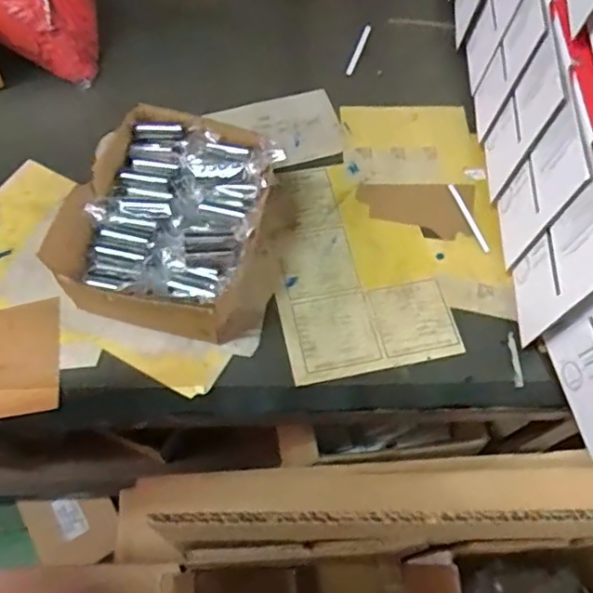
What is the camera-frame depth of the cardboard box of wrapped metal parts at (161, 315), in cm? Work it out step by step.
Edge pixels: (51, 222), (274, 284)
Actual size across the view: about 23.8 cm
Apparent size = sqrt((274 - 51)^2 + (284 - 222)^2) = 231 px
Focal length: about 590 px
Depth = focal length * actual size / apparent size = 590 * 23.8 / 231 = 60.8 cm
